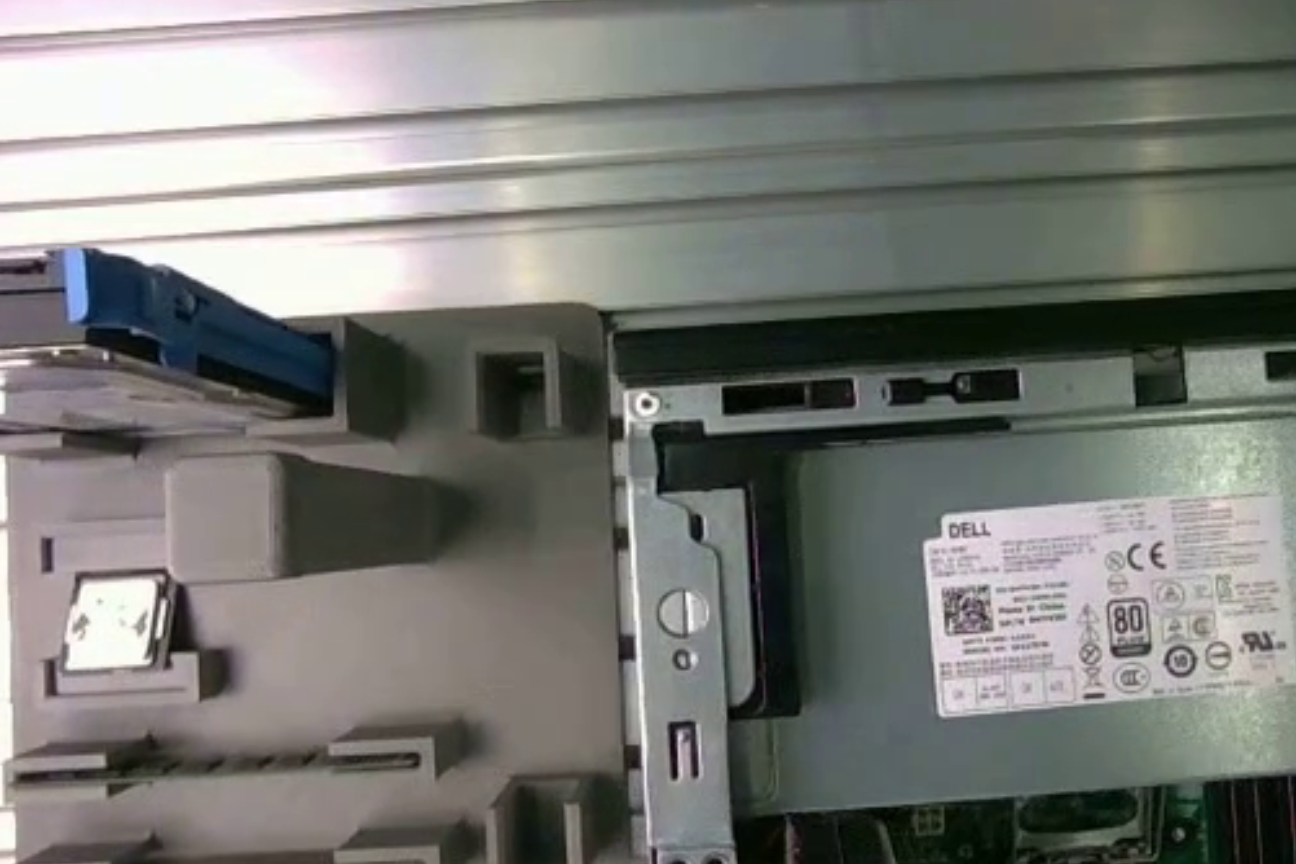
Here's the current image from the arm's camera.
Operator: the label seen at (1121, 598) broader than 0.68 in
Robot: Yes
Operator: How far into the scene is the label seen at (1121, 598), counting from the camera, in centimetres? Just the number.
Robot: 21.7
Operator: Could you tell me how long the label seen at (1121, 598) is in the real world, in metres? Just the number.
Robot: 0.077
